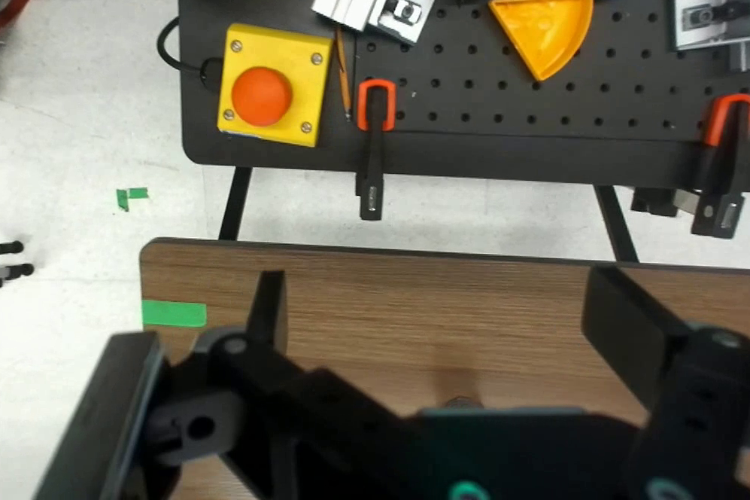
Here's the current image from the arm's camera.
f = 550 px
1. Determine the physical width of the emergency stop. Round it.
It's about 7 centimeters across.
2. So how far away from us is the emergency stop in this picture? Round it.
About 35 centimeters.
